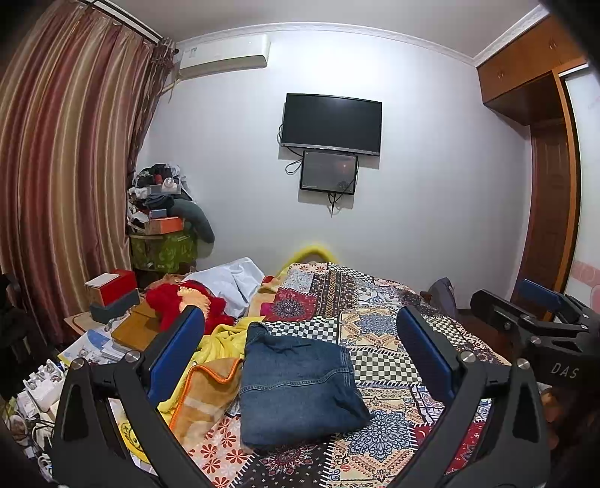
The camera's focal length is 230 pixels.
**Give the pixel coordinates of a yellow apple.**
I don't see the yellow apple anywhere in the frame.

**How far does the camera sit from the patchwork bedspread seen at <379, 327>? (in meters)**
I'd estimate 0.62 m.

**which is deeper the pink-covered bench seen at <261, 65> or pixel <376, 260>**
I don't see the pink-covered bench anywhere in the frame.

**Locate a white cloth and estimate the distance from the camera (meters).**
<233, 282>, 1.07 m

